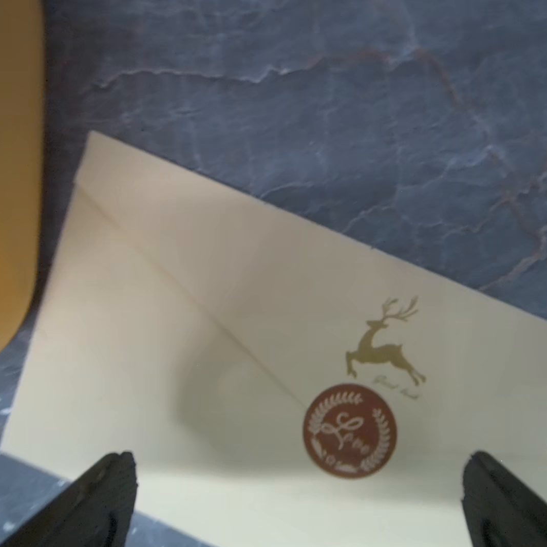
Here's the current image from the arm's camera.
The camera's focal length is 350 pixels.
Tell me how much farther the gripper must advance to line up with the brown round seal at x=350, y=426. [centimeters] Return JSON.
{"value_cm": 1.8}
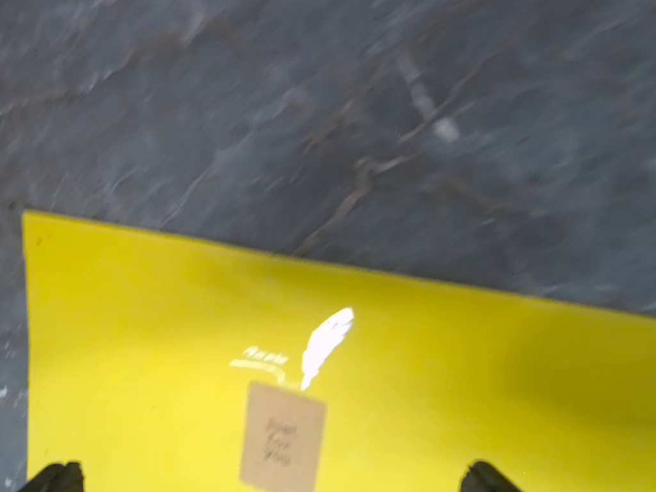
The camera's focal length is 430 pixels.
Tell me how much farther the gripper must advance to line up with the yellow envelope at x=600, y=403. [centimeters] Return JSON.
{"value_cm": 1.9}
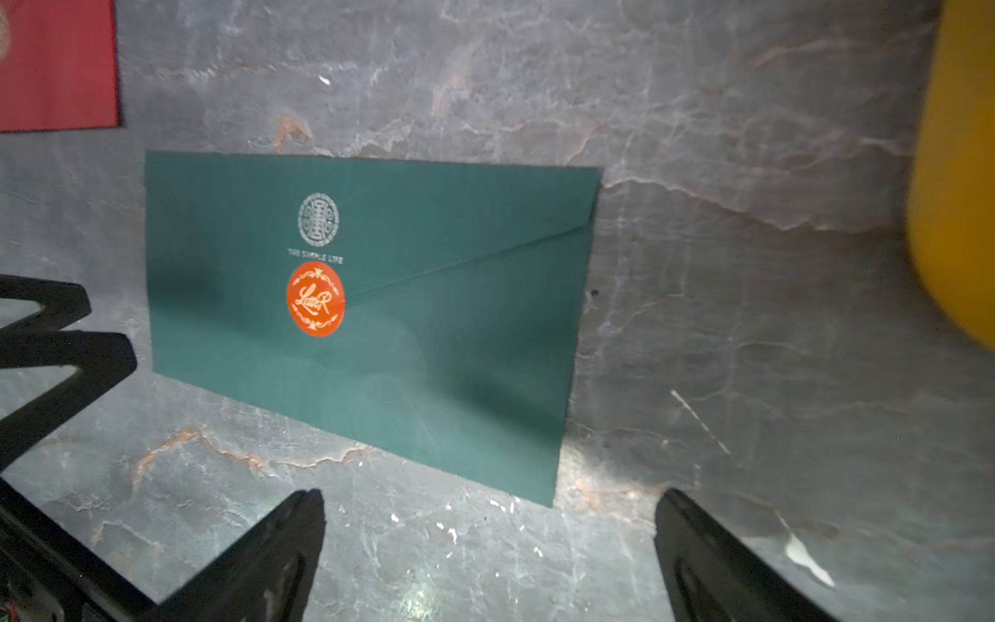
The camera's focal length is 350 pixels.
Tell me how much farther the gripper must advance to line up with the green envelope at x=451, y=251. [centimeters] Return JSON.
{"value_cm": 6.3}
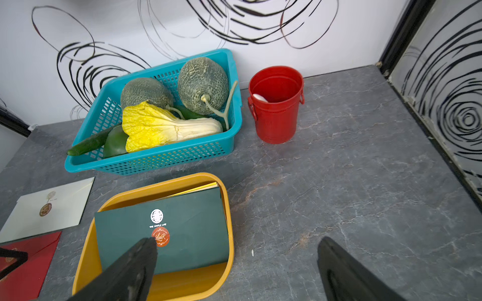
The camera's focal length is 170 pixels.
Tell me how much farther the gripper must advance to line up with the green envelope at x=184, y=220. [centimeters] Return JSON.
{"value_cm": 13.3}
